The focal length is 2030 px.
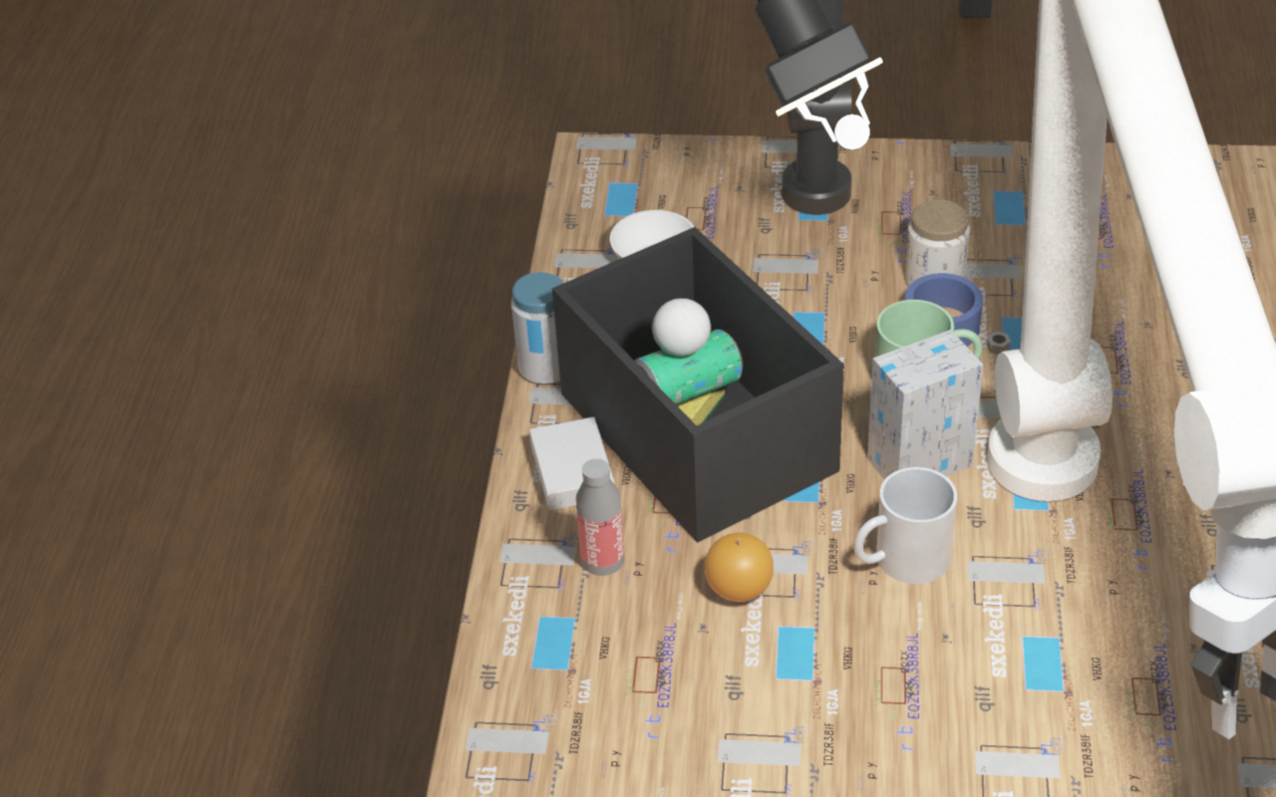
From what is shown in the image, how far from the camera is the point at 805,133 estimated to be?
2.653 meters

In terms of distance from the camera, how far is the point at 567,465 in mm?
2350

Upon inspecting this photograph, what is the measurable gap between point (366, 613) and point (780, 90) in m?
1.184

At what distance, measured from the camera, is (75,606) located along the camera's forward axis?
3.089m

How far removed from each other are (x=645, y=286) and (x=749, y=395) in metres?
0.183

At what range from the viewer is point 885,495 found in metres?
2.226

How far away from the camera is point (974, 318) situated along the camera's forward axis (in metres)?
2.489

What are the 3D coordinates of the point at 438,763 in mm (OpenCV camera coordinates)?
(-205, 375, 2082)

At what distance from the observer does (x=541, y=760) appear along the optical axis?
2079mm

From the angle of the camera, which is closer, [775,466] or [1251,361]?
[1251,361]

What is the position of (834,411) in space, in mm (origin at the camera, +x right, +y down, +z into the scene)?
(222, 15, 2291)

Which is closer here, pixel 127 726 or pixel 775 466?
pixel 775 466

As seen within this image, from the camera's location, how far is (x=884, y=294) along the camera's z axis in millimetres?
2593

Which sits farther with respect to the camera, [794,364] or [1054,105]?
[794,364]

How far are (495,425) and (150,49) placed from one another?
1397 millimetres

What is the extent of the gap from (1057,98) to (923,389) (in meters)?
0.366

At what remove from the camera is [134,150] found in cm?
394.8
